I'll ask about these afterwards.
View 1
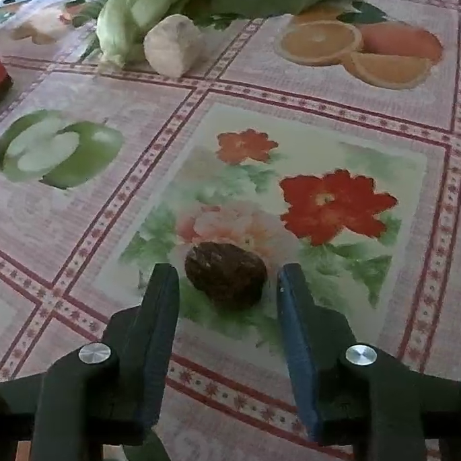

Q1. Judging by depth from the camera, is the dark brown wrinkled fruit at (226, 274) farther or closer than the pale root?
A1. closer

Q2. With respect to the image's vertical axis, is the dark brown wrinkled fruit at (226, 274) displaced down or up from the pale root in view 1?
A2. down

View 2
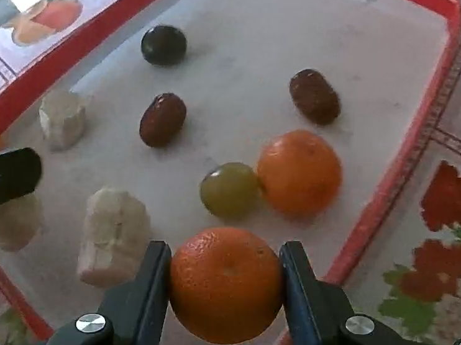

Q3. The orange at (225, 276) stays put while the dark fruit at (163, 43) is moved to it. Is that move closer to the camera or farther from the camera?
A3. closer

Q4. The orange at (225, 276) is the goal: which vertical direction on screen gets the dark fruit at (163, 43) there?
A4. down

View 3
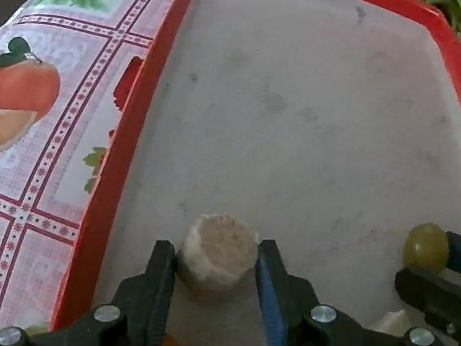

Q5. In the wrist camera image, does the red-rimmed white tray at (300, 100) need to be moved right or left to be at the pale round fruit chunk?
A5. left

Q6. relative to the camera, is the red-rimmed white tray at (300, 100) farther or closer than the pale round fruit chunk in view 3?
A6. farther

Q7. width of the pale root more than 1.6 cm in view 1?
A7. yes

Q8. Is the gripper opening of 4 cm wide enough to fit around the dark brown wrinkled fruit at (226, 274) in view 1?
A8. yes

